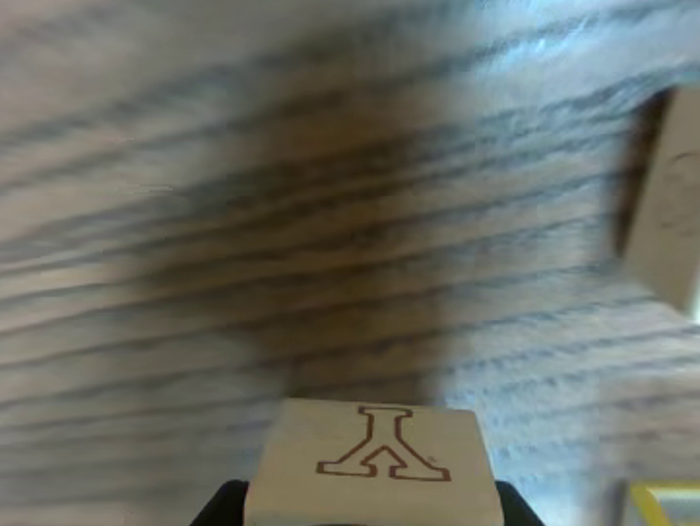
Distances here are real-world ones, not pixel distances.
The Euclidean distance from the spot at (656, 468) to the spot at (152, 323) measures 4.0 in.
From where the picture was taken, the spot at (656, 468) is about 4.7 in away.
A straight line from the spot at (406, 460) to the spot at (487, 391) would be 1.6 in long.
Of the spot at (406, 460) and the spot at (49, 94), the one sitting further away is the spot at (49, 94).
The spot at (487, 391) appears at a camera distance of 4.6 in.
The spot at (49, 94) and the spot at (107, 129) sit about 0.4 in from each other.
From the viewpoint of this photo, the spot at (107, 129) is 4.3 in away.
